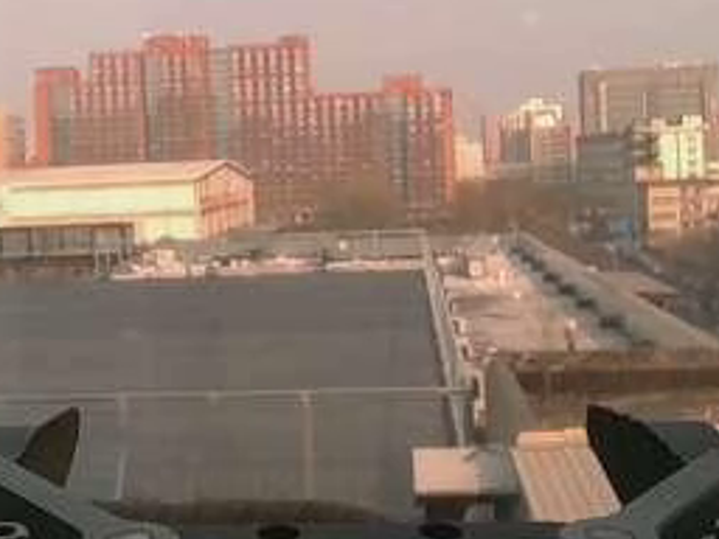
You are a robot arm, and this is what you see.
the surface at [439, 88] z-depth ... 1.37 meters.
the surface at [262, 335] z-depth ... 1.42 meters.
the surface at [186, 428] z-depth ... 1.43 meters.
